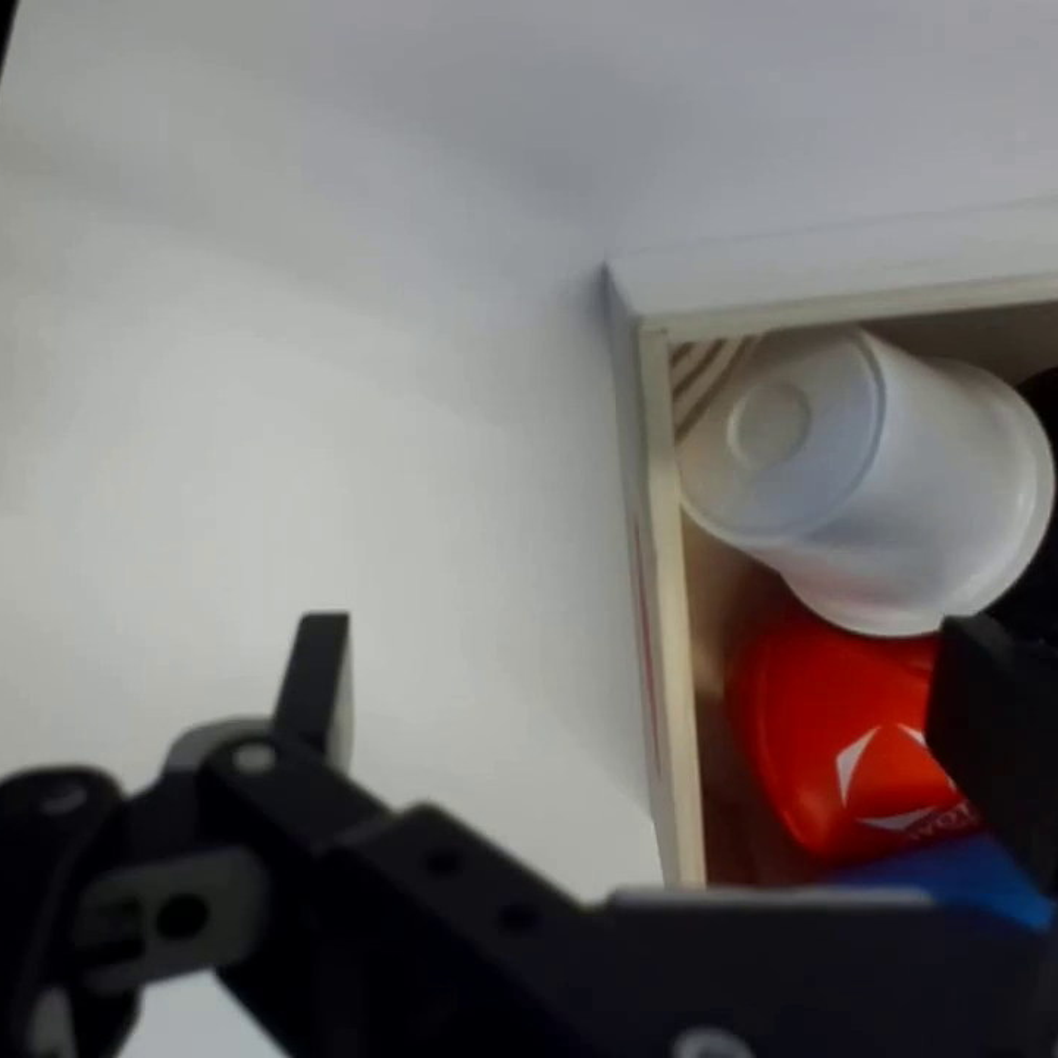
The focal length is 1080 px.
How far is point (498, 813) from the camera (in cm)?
24.6
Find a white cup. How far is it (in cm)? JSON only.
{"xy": [861, 453], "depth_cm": 17.0}
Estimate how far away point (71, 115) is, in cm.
19.5
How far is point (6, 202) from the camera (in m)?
0.201
